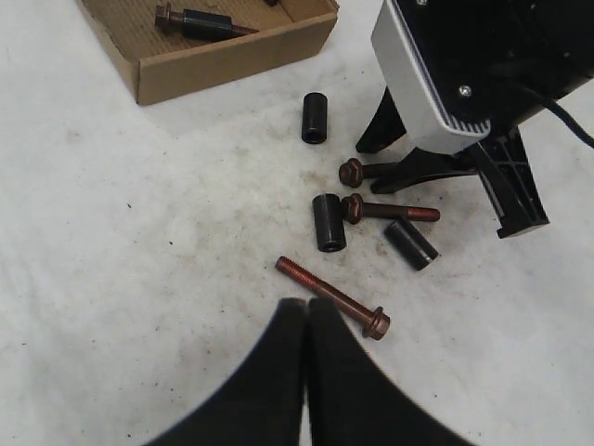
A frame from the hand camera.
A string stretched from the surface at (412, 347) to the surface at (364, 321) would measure 4 cm.
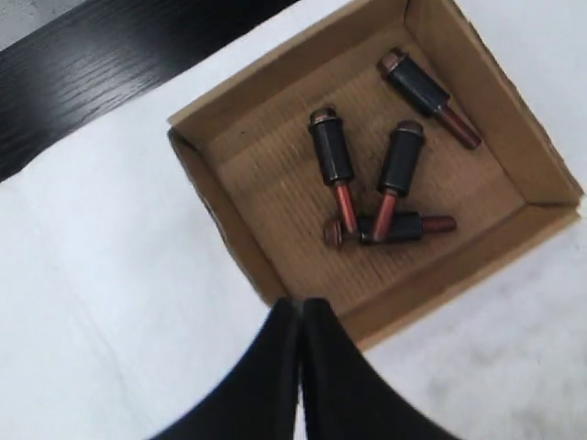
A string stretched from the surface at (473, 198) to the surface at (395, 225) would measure 5 cm.
